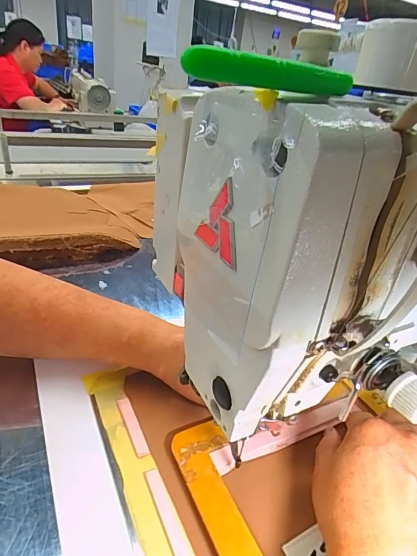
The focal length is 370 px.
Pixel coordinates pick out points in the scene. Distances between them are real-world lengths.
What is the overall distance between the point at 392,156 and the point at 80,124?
193.8 centimetres

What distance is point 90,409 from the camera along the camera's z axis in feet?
1.03

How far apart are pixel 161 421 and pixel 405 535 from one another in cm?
18.5

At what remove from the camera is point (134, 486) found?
0.864ft

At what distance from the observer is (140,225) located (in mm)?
675

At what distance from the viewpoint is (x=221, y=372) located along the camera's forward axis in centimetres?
20.2

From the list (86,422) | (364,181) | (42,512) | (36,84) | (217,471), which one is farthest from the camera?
(36,84)

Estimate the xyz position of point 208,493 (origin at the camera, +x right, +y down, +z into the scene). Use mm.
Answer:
(0, 151, 258)

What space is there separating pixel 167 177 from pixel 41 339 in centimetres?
18.3

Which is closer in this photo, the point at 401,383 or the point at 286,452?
the point at 401,383

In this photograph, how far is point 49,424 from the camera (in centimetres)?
29.4

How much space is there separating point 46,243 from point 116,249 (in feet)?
0.32

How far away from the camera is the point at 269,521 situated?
0.25m

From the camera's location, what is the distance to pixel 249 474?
0.28 metres

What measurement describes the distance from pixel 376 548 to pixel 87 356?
0.24 metres

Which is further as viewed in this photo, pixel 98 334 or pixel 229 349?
pixel 98 334

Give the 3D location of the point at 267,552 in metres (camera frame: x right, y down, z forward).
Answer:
(0.037, 0.175, 0.235)

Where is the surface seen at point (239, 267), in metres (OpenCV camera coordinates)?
(0.013, -0.004, 0.152)

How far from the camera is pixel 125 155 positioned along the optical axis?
108.8 cm

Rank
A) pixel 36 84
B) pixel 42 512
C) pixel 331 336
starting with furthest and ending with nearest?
pixel 36 84, pixel 42 512, pixel 331 336

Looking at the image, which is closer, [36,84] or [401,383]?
[401,383]

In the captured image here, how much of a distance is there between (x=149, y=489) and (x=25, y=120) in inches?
52.72

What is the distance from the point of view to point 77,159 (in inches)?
41.45
